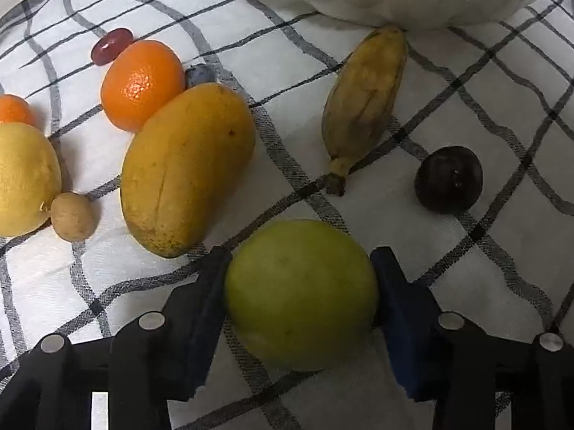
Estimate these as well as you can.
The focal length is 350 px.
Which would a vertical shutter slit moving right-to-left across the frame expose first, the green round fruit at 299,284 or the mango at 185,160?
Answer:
The green round fruit
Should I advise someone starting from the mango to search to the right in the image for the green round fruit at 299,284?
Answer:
Yes
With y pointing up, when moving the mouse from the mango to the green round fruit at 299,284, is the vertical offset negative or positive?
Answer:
Negative
